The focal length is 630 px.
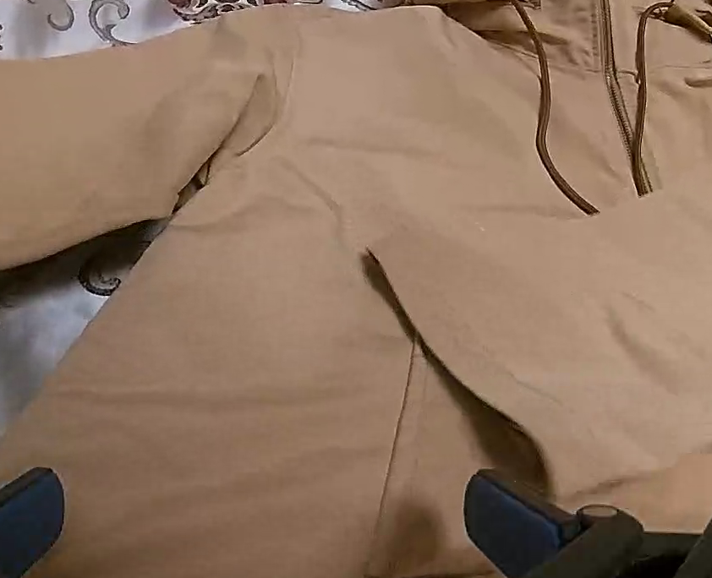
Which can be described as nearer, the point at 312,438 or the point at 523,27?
the point at 312,438

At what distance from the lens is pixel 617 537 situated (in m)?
0.087

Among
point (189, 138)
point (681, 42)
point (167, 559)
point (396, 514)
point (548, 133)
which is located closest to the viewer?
point (167, 559)

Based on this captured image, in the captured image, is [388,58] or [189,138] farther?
[388,58]

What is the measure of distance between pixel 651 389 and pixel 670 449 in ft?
0.098

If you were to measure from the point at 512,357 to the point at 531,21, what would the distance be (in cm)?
29.7

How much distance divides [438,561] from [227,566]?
0.057 meters

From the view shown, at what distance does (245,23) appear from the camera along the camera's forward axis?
381 millimetres

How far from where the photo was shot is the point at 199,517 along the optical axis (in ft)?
0.495

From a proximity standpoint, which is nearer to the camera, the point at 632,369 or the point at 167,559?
the point at 167,559

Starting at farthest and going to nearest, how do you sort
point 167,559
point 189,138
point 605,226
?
point 605,226
point 189,138
point 167,559

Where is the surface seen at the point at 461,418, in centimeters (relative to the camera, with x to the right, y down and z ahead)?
(3.6, 4.3, 20.3)

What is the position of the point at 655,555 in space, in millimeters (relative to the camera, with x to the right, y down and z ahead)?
(49, 41, 85)

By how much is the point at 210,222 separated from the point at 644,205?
0.830 ft

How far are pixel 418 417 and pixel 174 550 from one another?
0.295 feet

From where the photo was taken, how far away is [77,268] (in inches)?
9.00

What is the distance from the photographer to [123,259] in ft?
0.769

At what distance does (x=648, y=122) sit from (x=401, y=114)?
0.610 ft

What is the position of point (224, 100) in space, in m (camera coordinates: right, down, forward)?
(-0.063, -0.093, 0.293)

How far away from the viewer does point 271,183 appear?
27.9 centimetres

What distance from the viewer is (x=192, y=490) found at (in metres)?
0.157

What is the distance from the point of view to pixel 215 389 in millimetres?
189

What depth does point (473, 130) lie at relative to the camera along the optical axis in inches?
14.21
